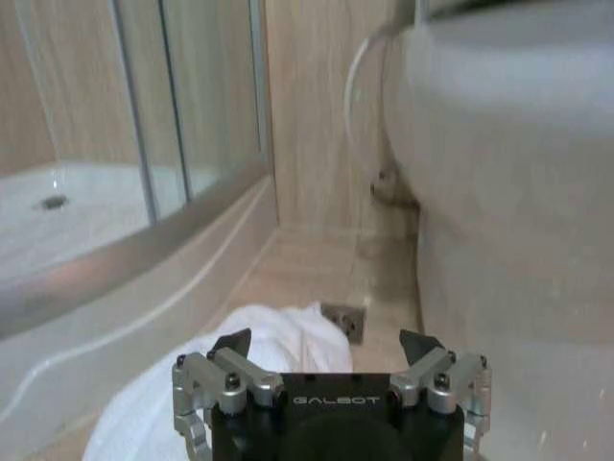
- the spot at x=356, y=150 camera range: 0.923 m
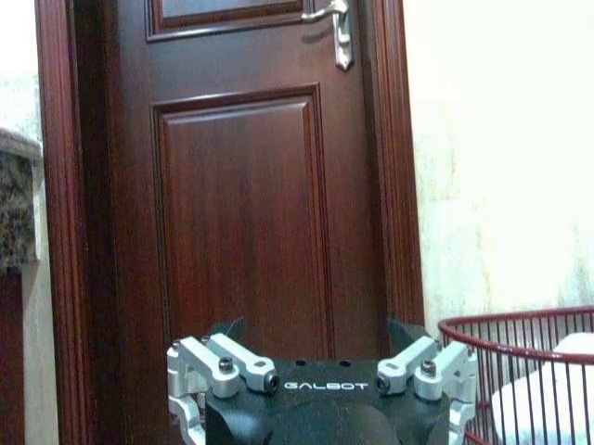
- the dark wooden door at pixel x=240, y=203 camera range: 0.786 m
